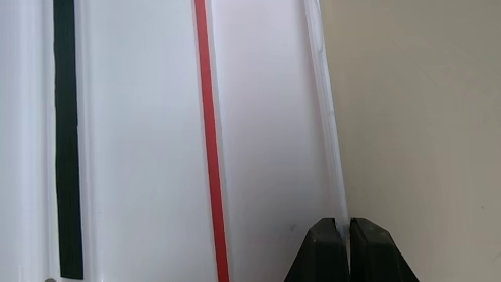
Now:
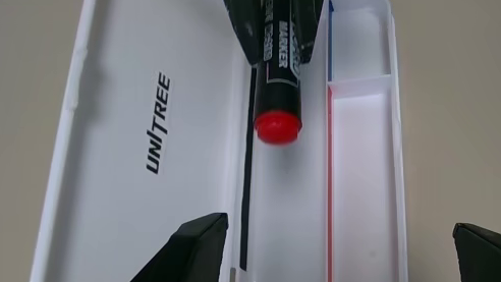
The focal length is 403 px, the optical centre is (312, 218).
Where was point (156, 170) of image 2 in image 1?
out of view
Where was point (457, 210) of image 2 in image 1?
[419, 138]
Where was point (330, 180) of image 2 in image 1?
[214, 114]
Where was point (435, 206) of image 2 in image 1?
[383, 136]
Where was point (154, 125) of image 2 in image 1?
out of view
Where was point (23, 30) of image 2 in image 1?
out of view
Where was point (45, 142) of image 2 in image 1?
out of view
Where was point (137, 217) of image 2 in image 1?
out of view
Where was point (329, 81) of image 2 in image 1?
out of view
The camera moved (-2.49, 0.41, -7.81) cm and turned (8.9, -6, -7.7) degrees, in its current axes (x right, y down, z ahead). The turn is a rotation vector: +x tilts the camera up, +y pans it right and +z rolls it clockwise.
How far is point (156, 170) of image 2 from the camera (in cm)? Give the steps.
In image 1: out of view, so can't triangulate
Estimated depth ~ 19.4 cm
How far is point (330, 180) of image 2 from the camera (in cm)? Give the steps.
In image 1: (214, 114)
Lens distortion: small
Without the rotation = (214, 114) rotated by (-8.9, 6, 7.7) degrees = (270, 171)
Shift in x = 270 - 330 = -60 px
Pixels from centre = 270 - 312 = -42 px
Depth = (focal length * move right - pixels from centre * move ahead) / shift = (403 * (-2.49) - (-42) * (-7.81)) / (-60) = (-1003.47 - 328.02) / (-60) = -1331.49 / (-60) = 22.2 cm
